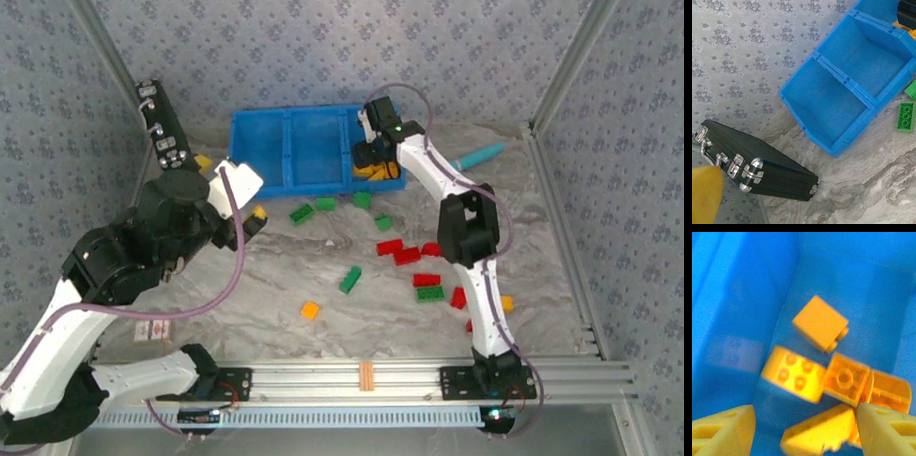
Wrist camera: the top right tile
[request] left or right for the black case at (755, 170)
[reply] Easy: left.
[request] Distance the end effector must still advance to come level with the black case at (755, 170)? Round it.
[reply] 23cm forward.
